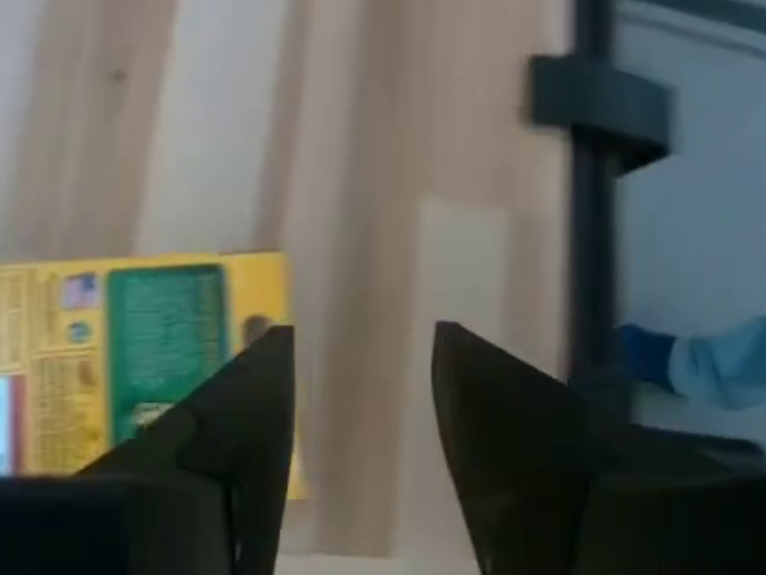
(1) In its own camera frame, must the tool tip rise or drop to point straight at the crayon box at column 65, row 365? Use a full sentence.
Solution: In the wrist camera image, pointing straight at the crayon box at column 65, row 365 requires the gripper to move down.
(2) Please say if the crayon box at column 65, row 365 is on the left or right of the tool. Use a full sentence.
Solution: For alignment with the crayon box at column 65, row 365, the direction of travel is left.
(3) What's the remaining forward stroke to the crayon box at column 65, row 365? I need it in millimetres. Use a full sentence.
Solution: Counting only the direction the gripper points, the crayon box at column 65, row 365 is ahead of the jaw tips by 48 mm.
